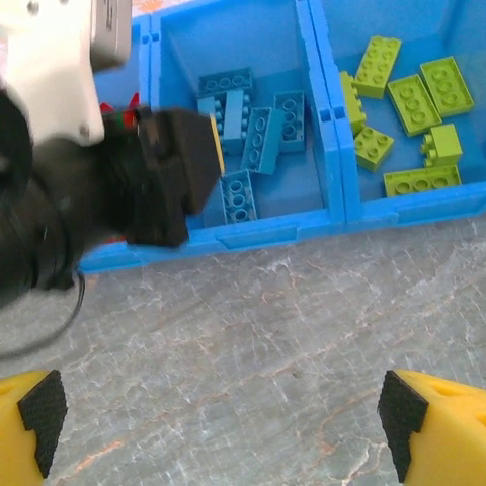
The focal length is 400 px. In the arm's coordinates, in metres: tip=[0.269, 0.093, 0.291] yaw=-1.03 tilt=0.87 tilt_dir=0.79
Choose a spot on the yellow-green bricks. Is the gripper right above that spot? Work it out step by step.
Yellow-green bricks: pixel (413, 101)
Going straight down, the gripper lands at: (314, 396)
Offset right in the picture ≈ 0.127 m
Offset up in the picture ≈ 0.277 m
Picture right, in the arm's axes = (cos(yaw), sin(yaw)) = (cos(-1.03), sin(-1.03)) = (0.515, -0.857)
Picture up, in the arm's axes = (-sin(yaw), cos(yaw)) = (0.857, 0.515)
Move = offset right × picture right + offset up × picture up = 0.127 × (0.515, -0.857) + 0.277 × (0.857, 0.515) = (0.303, 0.034) m
Goal = tip + move = (0.269, 0.093) + (0.303, 0.034) = (0.572, 0.127) m
Length of the move = √(0.303² + 0.034²) = 0.305 m
Lined up (within 0.02 m)? 0.305 ≥ 0.02, so no
